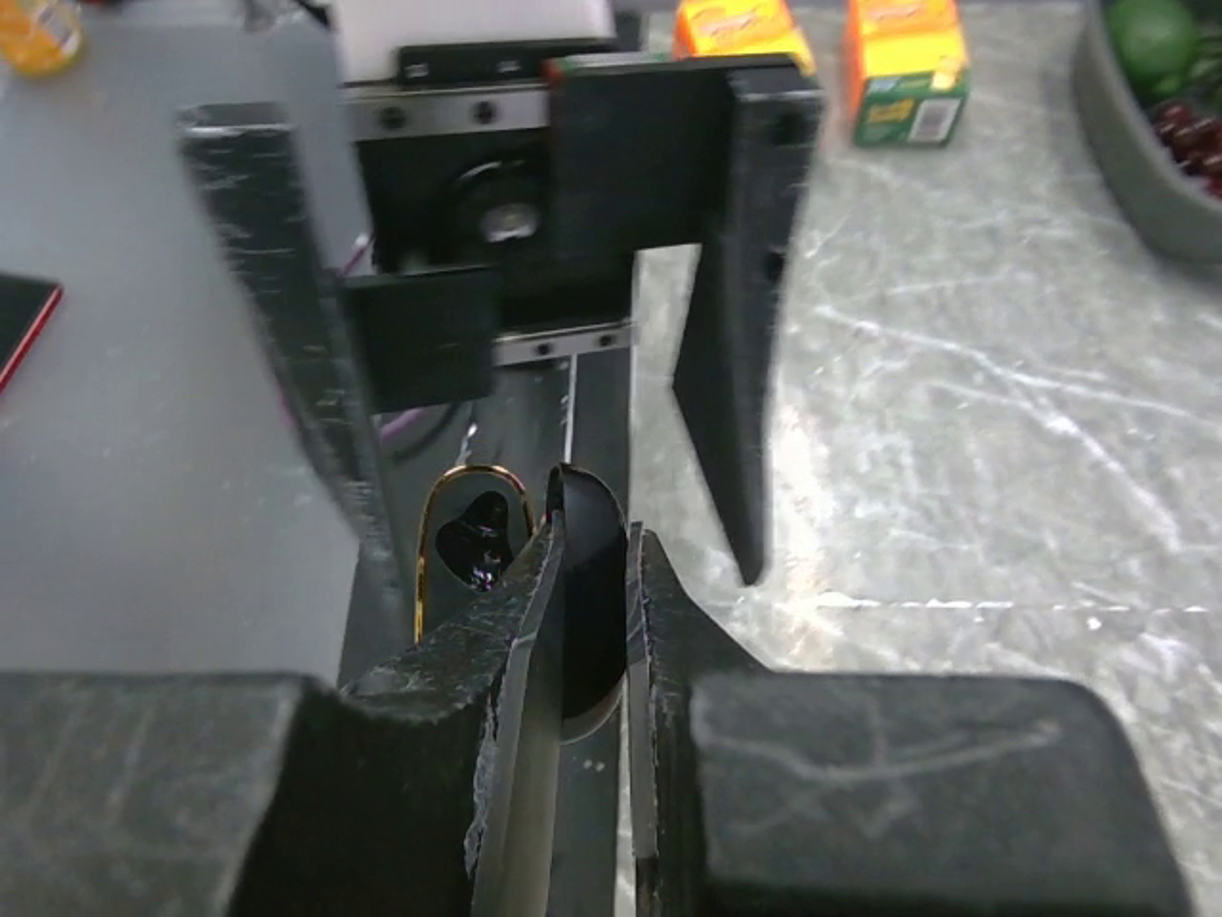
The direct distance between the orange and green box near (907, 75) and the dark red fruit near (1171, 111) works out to 174mm.
